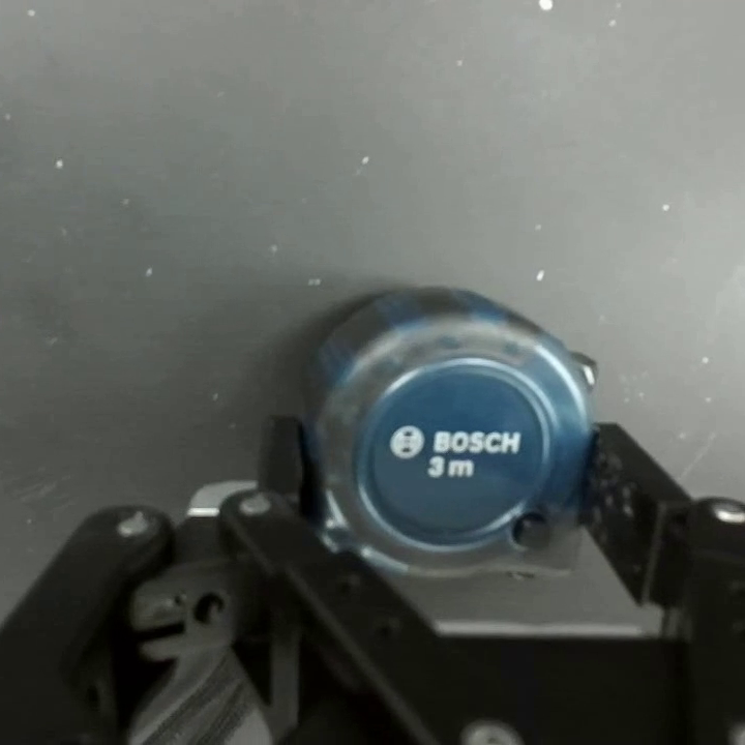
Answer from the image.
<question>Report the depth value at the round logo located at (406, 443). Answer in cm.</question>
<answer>The round logo located at (406, 443) sits about 14.7 cm away.</answer>
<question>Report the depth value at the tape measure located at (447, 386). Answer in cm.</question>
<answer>The tape measure located at (447, 386) sits about 14.6 cm away.</answer>
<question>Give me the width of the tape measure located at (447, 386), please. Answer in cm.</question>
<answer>My estimate is 5.8 cm.</answer>
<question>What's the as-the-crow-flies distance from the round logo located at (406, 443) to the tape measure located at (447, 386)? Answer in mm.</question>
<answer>Straight line: 14 mm.</answer>
